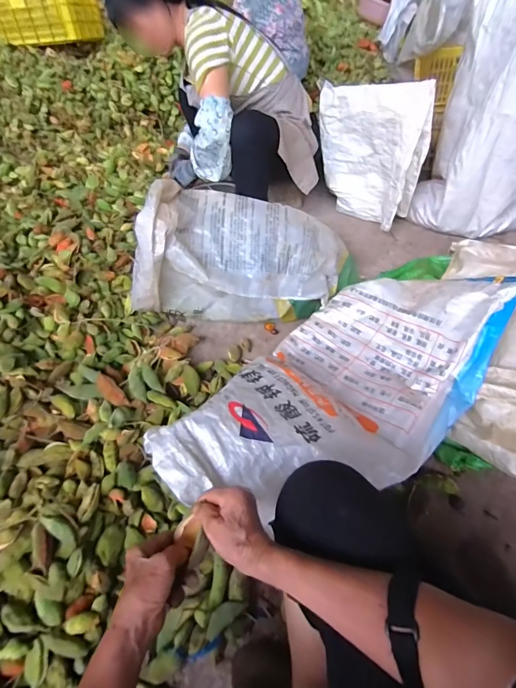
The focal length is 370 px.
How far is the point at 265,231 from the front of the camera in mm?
1048

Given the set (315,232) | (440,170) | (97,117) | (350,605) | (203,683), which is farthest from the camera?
(97,117)

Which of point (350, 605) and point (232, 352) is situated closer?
point (350, 605)

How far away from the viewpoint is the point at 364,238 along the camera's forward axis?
138.7cm

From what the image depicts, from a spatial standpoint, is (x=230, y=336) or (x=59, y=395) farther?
(x=230, y=336)

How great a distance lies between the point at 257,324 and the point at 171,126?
74.90 inches

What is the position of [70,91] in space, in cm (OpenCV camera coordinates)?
(-103.8, -139.7, 207.0)

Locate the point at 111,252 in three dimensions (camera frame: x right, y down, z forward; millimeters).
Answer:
(-552, -343, 1411)

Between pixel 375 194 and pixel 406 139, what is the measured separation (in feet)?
0.80

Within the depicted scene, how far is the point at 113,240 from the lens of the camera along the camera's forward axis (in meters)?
1.46

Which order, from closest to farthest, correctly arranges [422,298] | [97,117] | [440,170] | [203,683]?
[203,683] → [422,298] → [440,170] → [97,117]

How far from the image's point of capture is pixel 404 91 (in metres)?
1.14

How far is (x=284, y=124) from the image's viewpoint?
1223 mm

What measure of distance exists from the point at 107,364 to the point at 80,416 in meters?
0.18

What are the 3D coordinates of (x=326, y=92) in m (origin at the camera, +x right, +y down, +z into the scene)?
(0.246, -0.901, 1.342)

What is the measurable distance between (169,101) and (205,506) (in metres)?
2.71

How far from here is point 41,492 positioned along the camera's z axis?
2.574ft

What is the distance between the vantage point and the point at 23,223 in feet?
4.83

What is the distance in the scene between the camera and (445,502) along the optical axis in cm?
79.6

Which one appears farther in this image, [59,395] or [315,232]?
[315,232]

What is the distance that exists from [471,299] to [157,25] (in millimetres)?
1248

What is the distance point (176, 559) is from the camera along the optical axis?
45.1cm

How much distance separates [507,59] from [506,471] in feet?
3.46
